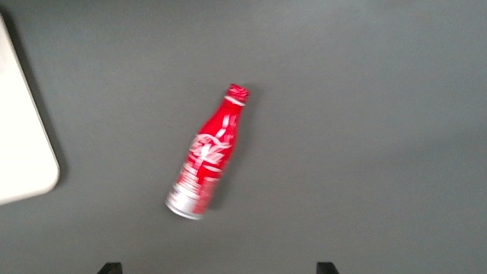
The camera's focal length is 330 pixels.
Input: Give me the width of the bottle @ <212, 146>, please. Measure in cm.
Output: The span of the bottle @ <212, 146> from edge to edge is 5.3 cm.
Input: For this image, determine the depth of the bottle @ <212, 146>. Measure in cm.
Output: The bottle @ <212, 146> sits 41.5 cm from the camera.
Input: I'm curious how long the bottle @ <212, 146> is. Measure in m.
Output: The length of the bottle @ <212, 146> is about 0.187 m.
